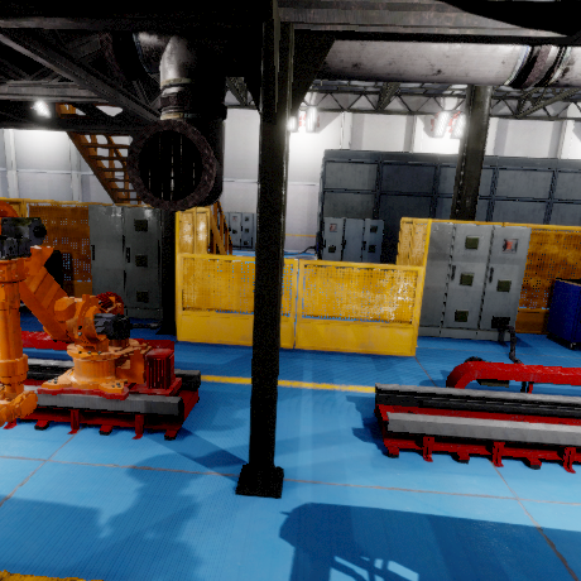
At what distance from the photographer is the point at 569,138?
2261 cm

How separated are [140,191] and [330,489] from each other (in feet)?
8.96

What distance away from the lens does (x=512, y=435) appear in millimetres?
3712

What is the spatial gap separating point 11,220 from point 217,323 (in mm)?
4133

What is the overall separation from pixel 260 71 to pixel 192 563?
3.29 meters

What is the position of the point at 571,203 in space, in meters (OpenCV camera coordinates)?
(9.84, -3.01, 14.32)

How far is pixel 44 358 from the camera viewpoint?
5798 mm

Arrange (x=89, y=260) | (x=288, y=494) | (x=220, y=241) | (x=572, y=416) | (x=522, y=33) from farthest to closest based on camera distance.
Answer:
1. (x=220, y=241)
2. (x=89, y=260)
3. (x=572, y=416)
4. (x=288, y=494)
5. (x=522, y=33)

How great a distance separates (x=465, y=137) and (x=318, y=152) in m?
15.7

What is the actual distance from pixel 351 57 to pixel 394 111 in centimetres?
2242

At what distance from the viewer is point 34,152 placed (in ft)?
80.3

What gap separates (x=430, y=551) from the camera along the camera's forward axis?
2.71m

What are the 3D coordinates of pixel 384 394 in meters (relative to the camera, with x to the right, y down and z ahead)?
(1.06, 1.19, 4.55)

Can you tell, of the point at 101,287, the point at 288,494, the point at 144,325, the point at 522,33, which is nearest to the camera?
the point at 522,33

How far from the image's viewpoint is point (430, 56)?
2.89 meters

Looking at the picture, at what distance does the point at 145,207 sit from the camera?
306 inches

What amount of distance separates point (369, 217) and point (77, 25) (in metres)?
12.7

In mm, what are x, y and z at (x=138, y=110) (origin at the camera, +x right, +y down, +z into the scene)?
(-2045, -2407, 5486)

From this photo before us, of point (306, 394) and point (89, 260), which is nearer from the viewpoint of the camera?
point (306, 394)

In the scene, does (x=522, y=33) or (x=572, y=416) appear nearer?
(x=522, y=33)

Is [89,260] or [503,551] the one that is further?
[89,260]

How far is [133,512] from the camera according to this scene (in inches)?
115

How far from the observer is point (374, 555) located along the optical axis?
2.66 meters
